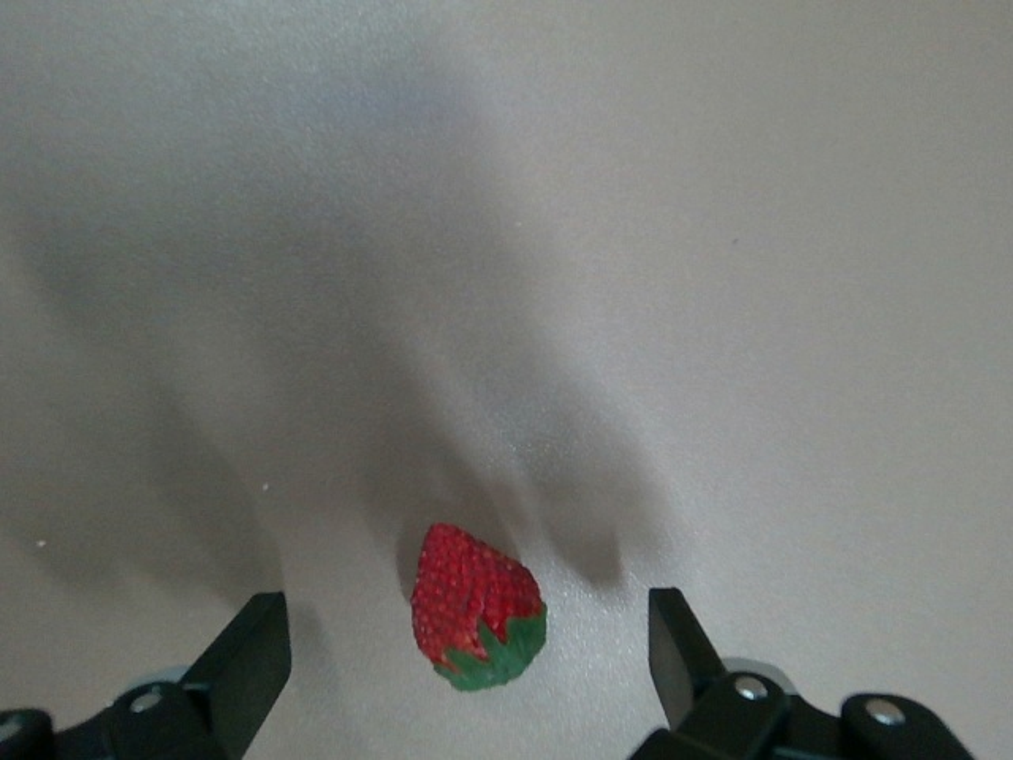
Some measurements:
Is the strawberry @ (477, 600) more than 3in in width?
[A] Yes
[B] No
[B] No

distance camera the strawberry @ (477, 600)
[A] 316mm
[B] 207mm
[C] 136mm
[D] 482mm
[C] 136mm

